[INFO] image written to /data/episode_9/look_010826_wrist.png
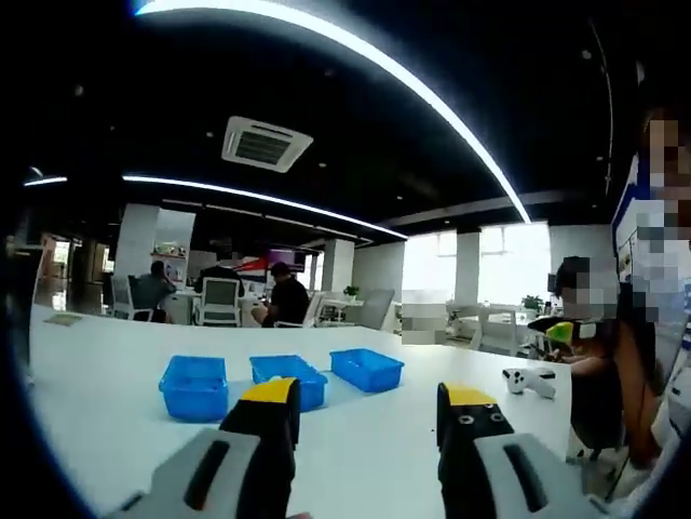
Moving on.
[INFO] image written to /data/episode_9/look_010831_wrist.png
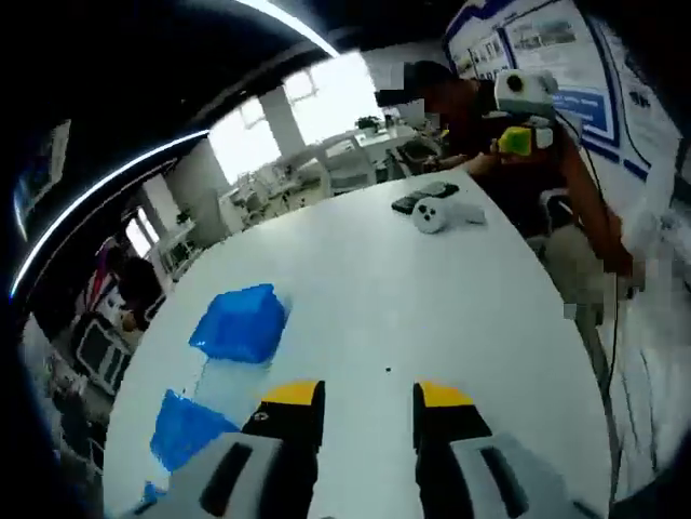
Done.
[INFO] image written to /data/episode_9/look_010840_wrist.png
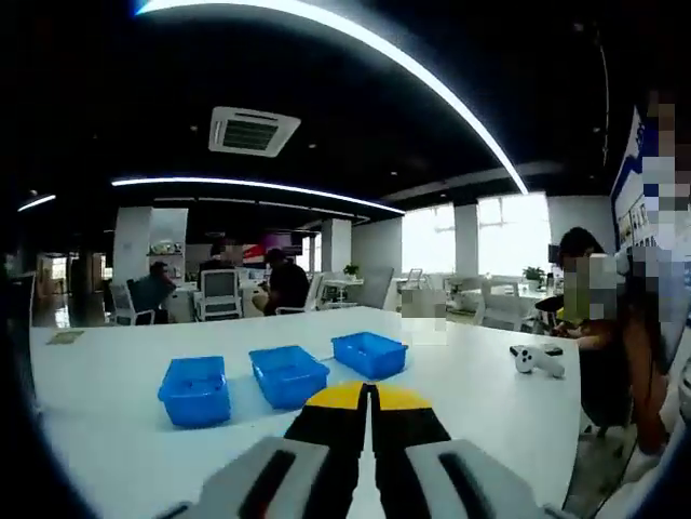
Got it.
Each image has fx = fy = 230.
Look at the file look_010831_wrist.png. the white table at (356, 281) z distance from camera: 1.2 feet
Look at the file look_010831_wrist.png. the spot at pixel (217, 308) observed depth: 1.3 feet
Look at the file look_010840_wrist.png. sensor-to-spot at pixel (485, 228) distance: 14.2 feet
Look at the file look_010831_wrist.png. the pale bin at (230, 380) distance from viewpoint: 1.0 feet
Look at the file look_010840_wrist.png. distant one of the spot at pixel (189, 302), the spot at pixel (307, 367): the spot at pixel (189, 302)
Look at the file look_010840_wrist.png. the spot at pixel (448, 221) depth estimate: 16.2 feet
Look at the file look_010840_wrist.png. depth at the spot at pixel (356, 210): 17.7 feet
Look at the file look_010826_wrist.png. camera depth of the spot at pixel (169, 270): 8.8 feet
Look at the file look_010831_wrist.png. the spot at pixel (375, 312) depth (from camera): 1.0 feet
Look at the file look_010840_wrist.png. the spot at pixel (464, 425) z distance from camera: 0.9 feet
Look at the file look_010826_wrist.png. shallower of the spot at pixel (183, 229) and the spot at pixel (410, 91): the spot at pixel (410, 91)
